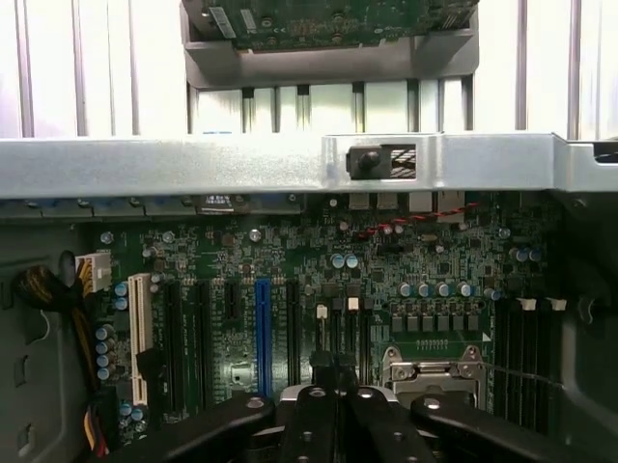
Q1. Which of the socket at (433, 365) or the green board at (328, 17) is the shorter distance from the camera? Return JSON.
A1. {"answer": "green board"}

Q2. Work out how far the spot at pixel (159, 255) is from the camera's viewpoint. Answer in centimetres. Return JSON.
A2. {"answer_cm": 25.6}

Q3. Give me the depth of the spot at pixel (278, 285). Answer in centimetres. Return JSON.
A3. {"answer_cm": 25.9}

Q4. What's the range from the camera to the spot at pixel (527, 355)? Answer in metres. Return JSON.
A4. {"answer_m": 0.261}

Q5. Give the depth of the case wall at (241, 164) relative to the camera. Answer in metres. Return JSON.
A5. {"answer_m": 0.107}

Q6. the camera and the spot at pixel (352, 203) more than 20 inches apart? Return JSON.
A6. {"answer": false}

